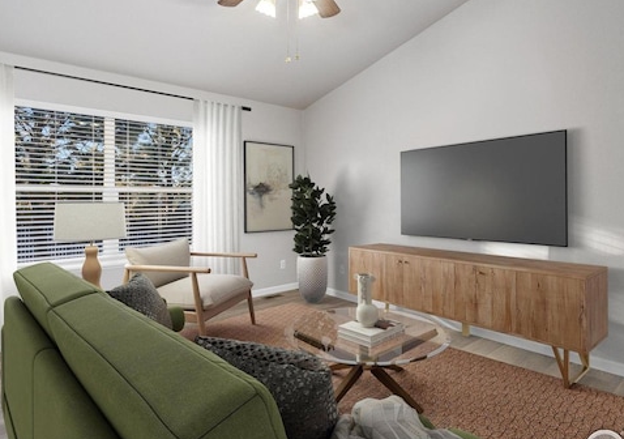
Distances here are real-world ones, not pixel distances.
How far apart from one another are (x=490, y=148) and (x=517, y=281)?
3.81ft

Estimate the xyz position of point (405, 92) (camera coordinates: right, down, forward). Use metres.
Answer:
(0.93, -1.27, 4.04)

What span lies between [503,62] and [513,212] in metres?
1.22

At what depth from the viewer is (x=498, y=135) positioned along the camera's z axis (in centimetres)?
330

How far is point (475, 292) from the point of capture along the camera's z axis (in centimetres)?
298

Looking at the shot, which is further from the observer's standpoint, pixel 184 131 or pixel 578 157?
pixel 184 131

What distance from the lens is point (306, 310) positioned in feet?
13.9

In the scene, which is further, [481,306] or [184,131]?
[184,131]

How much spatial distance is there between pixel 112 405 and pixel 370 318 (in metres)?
1.69

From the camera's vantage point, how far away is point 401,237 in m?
4.16

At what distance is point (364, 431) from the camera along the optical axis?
1076mm

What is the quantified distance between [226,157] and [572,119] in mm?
3247

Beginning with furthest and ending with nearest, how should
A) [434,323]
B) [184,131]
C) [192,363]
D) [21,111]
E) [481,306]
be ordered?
1. [184,131]
2. [21,111]
3. [481,306]
4. [434,323]
5. [192,363]

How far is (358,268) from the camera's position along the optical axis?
3.98m

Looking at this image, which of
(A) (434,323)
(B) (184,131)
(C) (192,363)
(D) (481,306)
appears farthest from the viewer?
(B) (184,131)

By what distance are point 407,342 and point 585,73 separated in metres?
2.25

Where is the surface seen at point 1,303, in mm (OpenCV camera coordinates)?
(-2415, 656, 3294)

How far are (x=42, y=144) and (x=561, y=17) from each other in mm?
4274

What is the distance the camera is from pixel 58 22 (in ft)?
9.92

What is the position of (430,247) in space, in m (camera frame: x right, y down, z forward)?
(1.14, 0.27, 3.89)

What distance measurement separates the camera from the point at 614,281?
2.72 m

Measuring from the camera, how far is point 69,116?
3745 mm

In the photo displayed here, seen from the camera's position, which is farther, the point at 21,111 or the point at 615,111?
the point at 21,111
